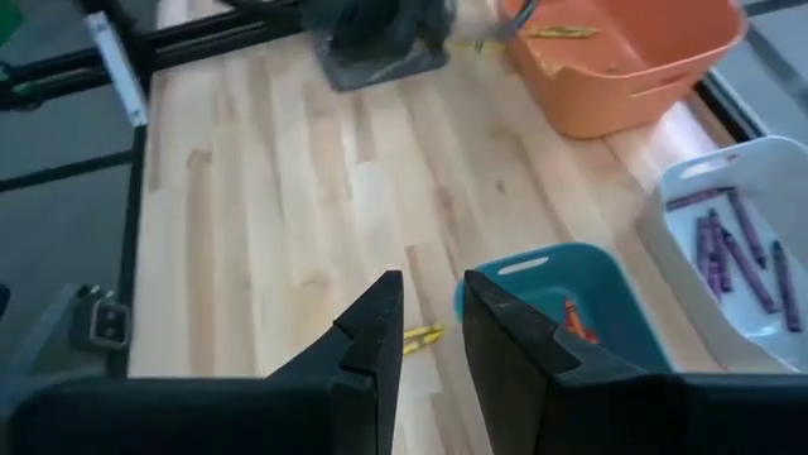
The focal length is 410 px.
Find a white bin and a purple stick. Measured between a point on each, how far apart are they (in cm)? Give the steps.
White bin: pixel (761, 166), depth ≈ 40.1 cm
Purple stick: pixel (778, 254), depth ≈ 40.1 cm
Offset across the image ≈ 8.9 cm
Depth offset = 40.1 - 40.1 = 0.0 cm
Distance = √(offset across the image² + depth offset²) = √(8.9² + 0.0²) = 8.9 cm
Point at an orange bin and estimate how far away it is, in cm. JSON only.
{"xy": [607, 80], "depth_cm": 38.8}
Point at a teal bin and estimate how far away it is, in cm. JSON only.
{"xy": [568, 271], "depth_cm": 38.6}
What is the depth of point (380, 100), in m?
0.57
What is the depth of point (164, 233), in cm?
51.0
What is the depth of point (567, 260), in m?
0.37
